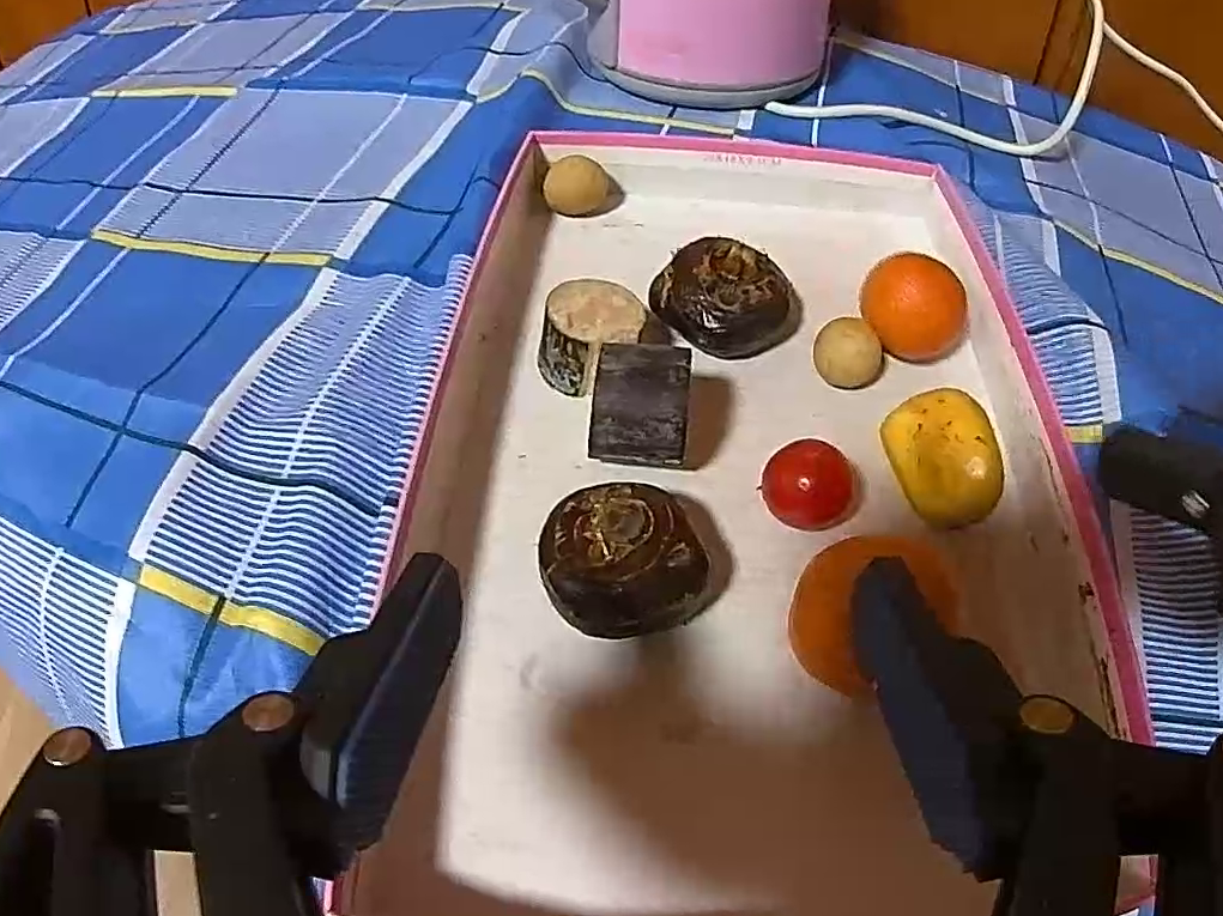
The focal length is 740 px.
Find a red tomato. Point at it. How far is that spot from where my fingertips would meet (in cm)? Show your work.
Where the fingertips would meet: pixel (653, 562), depth ≈ 13.1 cm
Red tomato: pixel (810, 478), depth ≈ 19.9 cm
Forward = object depth − fingertip depth = 19.9 − 13.1 = 6.8 cm
Right of the fingertips ≈ 4.3 cm
Down from the fingertips ≈ -0.5 cm
Straight-line distance = √(forward² + right² + down²) = √(6.8² + 4.3² + (-0.5)²) = 8.1 cm
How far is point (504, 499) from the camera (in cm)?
21.5
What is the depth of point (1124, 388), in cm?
23.8
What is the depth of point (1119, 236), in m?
0.351
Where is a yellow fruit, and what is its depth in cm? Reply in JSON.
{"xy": [943, 452], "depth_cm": 21.0}
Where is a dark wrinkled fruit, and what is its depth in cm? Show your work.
Pixel: (722, 295)
Edges: (673, 255), (780, 339)
Apparent size = √((780 − 673)² + (339 − 255)²) = 136 px
Physical size ≈ 4.8 cm
Distance from the camera = focal length × physical size ÷ apparent size = 740 × 4.8 ÷ 136 = 26.1 cm
